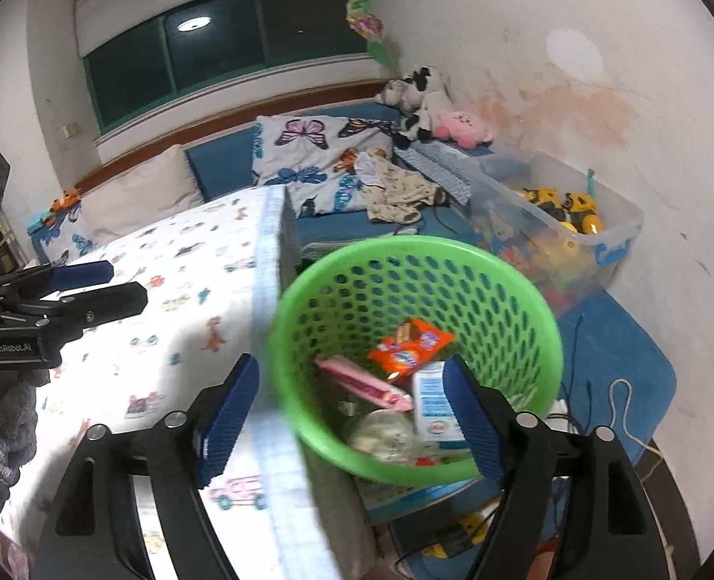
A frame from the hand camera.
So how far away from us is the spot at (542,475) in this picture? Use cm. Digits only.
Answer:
5.2
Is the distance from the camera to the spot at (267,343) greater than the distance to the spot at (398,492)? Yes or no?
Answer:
no
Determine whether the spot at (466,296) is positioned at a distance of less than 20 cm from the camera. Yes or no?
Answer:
no
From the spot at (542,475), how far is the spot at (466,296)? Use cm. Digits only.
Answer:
31.8
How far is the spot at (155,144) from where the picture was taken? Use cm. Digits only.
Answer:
121.1
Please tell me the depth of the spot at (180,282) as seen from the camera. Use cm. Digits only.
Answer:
36.8
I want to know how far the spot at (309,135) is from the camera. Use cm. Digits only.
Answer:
108.2
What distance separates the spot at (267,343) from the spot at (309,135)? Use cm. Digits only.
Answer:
107.3
